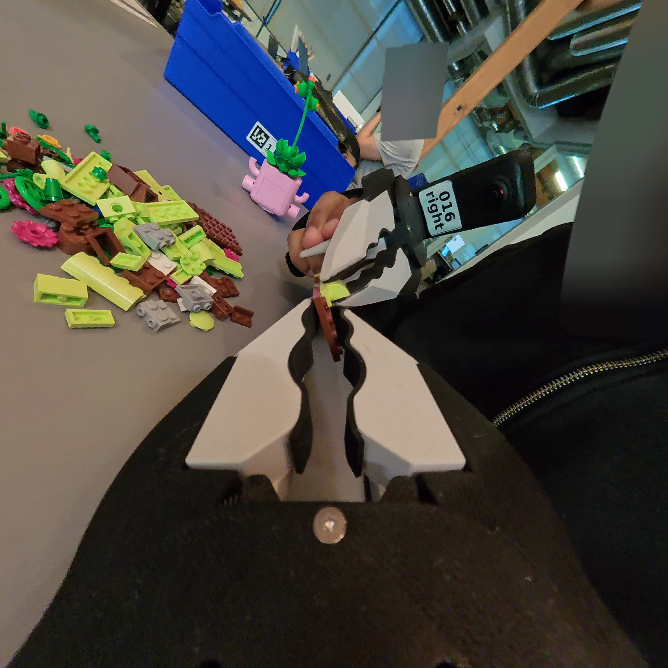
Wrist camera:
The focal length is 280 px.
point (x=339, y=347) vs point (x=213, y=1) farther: Point (x=213, y=1).
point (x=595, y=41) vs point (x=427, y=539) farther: Point (x=595, y=41).
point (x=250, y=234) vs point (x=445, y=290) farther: Point (x=445, y=290).
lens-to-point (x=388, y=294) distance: 18 centimetres.
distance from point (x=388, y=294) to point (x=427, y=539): 14 centimetres.
